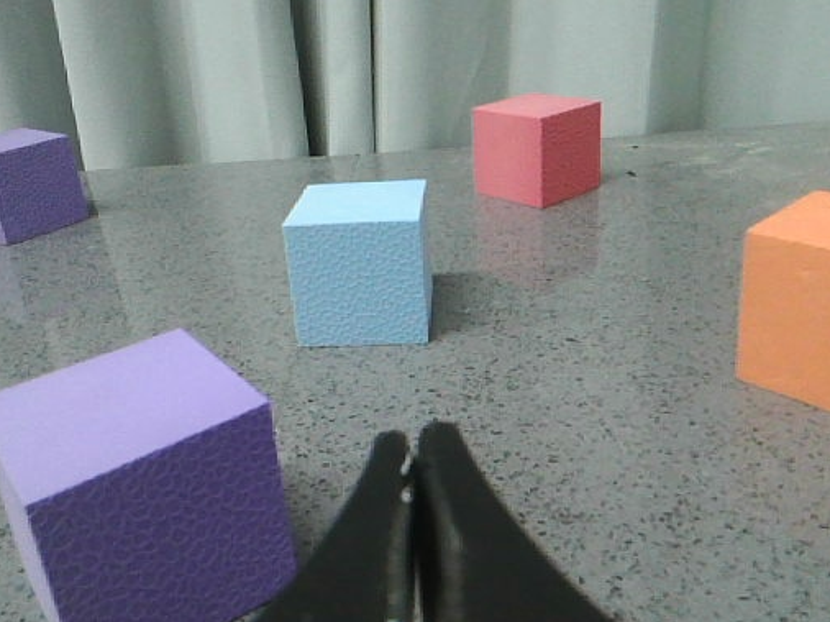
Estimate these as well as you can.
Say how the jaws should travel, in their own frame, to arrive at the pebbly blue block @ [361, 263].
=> It's 1.0 in left, 2.0 in down and 9.2 in forward.
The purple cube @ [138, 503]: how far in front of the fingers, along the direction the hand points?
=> 2.6 in or so.
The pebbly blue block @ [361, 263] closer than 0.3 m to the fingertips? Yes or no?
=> yes
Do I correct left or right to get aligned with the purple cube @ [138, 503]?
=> The answer is left.
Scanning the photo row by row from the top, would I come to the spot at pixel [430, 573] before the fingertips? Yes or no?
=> No.
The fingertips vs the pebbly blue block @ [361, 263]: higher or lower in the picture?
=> The fingertips are lower in the picture.
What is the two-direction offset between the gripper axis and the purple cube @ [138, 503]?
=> To center the purple cube @ [138, 503] on the tool axis, the gripper moves 2.7 in left and 2.0 in down.
